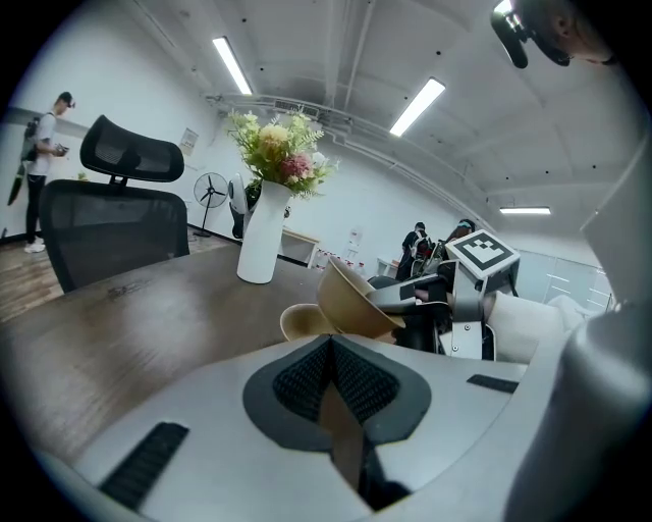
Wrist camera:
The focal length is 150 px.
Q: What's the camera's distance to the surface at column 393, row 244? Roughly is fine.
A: I'd say 3.3 m.
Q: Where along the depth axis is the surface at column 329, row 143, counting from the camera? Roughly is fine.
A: Estimated at 2.9 m.
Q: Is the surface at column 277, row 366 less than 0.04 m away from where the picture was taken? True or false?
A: false
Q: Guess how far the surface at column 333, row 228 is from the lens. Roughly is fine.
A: The camera is 3.2 m from the surface at column 333, row 228.
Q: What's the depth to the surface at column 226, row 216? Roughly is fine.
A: Maybe 3.0 m.
